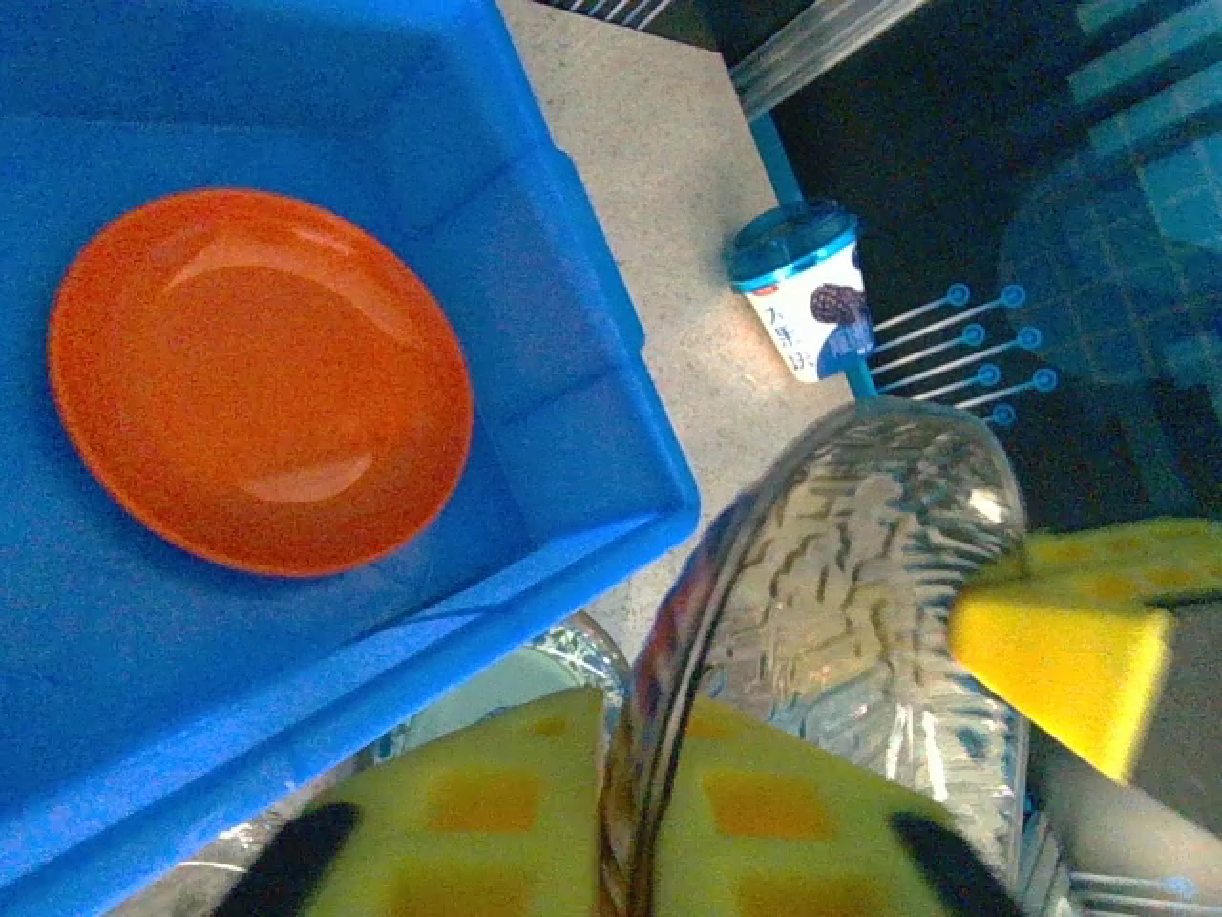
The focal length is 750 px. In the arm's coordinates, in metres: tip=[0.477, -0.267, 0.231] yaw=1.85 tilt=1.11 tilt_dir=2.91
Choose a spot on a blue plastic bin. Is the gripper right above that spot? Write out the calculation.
Blue plastic bin: at (176, 688)
Going straight down, the gripper lands at: (269, 754)
Offset right in the image ≈ -0.001 m
Offset up in the image ≈ 0.022 m
Image right, in the arm's axes = (cos(yaw), sin(yaw)) = (cos(1.85), sin(1.85)) = (-0.276, 0.961)
Image up, in the arm's axes = (-sin(yaw), cos(yaw)) = (-0.961, -0.276)
Move = offset right * image right + offset up * image up = -0.001 * (-0.276, 0.961) + 0.022 * (-0.961, -0.276) = (-0.021, -0.007) m
New position = tip + move = (0.477, -0.267) + (-0.021, -0.007) = (0.456, -0.274) m
Length of the move = sqrt((-0.021)^2 + (-0.007)^2) = 0.022 m
Lined up (within 0.02 m)? 0.022 >= 0.02, so no
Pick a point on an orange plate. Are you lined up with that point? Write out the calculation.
Orange plate: at (260, 383)
Going straight down, the gripper lands at: (269, 754)
Offset right in the image ≈ 0.001 m
Offset up in the image ≈ 0.133 m
Image right, in the arm's axes = (cos(yaw), sin(yaw)) = (cos(1.85), sin(1.85)) = (-0.276, 0.961)
Image up, in the arm's axes = (-sin(yaw), cos(yaw)) = (-0.961, -0.276)
Move = offset right * image right + offset up * image up = 0.001 * (-0.276, 0.961) + 0.133 * (-0.961, -0.276) = (-0.128, -0.036) m
New position = tip + move = (0.477, -0.267) + (-0.128, -0.036) = (0.349, -0.303) m
Length of the move = sqrt((-0.128)^2 + (-0.036)^2) = 0.133 m
Lined up (within 0.02 m)? 0.133 >= 0.02, so no
